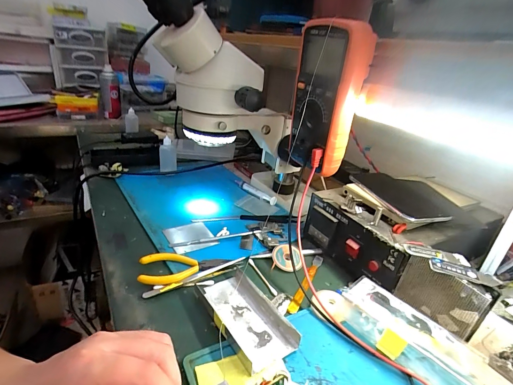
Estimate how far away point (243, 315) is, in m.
0.31
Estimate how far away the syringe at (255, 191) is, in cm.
59.8
